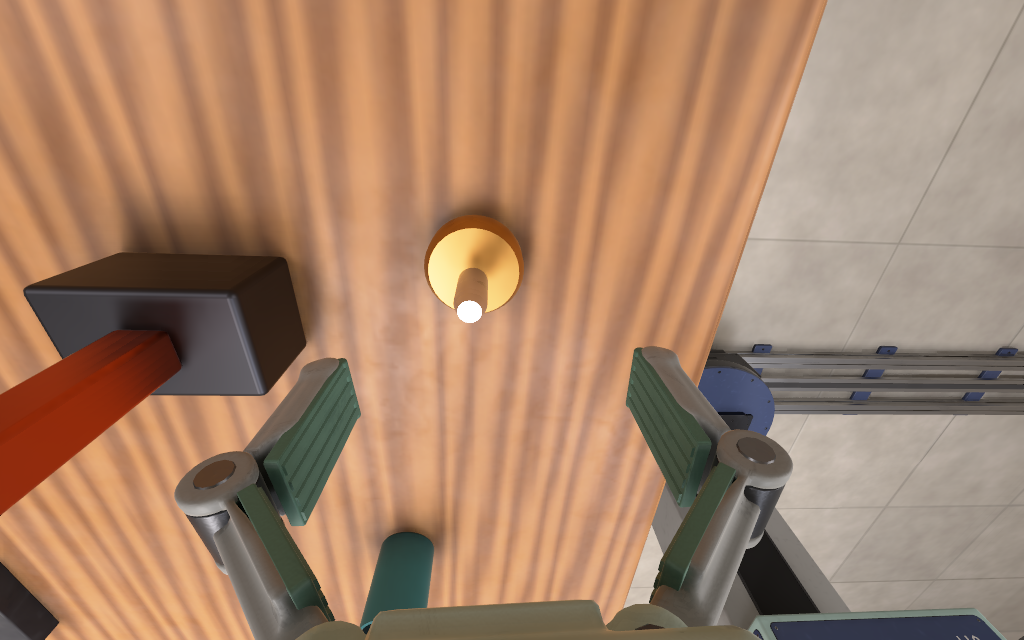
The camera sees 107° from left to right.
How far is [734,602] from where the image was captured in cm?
79.0

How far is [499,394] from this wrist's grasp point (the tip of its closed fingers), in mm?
229

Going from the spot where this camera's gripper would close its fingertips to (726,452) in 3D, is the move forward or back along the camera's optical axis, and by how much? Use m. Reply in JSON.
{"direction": "back", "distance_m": 0.047}

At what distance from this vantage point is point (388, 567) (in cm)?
40.7

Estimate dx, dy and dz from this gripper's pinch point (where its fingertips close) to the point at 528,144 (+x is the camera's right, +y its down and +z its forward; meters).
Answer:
(0.018, -0.140, 0.125)

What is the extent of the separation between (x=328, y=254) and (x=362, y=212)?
0.044 meters

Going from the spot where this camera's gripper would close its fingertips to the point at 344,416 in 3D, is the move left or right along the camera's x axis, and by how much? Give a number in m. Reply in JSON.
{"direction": "left", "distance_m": 0.047}

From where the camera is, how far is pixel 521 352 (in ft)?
1.107

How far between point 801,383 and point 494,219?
149.7 centimetres

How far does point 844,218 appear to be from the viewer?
109.0 centimetres

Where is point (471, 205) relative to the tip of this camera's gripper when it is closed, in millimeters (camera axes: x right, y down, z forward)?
(-23, -104, 142)

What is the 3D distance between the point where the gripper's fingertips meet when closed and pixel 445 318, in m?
0.191

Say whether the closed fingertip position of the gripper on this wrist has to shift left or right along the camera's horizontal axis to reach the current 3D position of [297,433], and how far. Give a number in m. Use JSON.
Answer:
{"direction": "left", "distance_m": 0.048}

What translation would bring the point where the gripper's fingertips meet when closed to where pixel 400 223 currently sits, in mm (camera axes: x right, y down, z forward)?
(-75, -92, 146)

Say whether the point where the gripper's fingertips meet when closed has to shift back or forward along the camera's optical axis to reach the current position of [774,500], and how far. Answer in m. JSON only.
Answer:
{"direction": "back", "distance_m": 0.049}

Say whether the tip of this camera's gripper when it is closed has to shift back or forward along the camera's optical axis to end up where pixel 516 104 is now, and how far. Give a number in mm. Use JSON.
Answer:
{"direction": "forward", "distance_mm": 113}

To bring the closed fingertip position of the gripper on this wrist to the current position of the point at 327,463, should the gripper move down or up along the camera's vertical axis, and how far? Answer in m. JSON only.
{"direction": "down", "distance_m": 0.021}

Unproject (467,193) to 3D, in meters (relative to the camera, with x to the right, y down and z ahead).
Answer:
(-0.032, -0.090, 0.272)

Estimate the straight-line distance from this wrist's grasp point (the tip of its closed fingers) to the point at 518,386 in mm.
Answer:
224

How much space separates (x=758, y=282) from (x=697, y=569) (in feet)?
4.366
